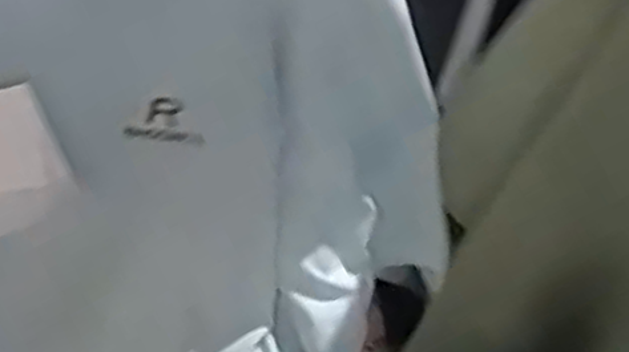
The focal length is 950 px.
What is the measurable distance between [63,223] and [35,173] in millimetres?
50

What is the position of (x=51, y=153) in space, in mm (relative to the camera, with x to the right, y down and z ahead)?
(-142, -12, 508)

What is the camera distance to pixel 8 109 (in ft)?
1.52

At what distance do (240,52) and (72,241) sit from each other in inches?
6.90

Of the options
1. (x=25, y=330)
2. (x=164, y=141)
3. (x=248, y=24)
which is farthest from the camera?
(x=25, y=330)

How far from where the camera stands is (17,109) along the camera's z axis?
46.8 centimetres

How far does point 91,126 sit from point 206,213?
0.08 m

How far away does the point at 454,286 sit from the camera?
63.0 centimetres

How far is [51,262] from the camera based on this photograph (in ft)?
1.84

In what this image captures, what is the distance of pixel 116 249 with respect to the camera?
0.56 meters

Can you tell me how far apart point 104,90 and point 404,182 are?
0.20 metres

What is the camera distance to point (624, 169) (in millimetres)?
480

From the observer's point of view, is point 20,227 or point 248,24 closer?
point 248,24

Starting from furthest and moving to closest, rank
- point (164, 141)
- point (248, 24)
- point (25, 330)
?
point (25, 330) → point (164, 141) → point (248, 24)

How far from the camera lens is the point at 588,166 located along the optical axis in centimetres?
49.9

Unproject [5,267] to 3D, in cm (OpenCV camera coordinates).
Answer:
(-18.3, 5.5, 55.5)

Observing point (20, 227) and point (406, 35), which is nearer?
point (406, 35)

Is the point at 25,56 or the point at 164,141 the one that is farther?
the point at 164,141

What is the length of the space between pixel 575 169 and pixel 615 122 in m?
0.04

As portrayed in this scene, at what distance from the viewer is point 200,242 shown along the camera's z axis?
1.808ft

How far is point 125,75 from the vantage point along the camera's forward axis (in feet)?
1.55

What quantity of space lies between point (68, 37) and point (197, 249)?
164 millimetres

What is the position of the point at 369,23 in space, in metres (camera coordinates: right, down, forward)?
(0.026, -0.073, 0.460)
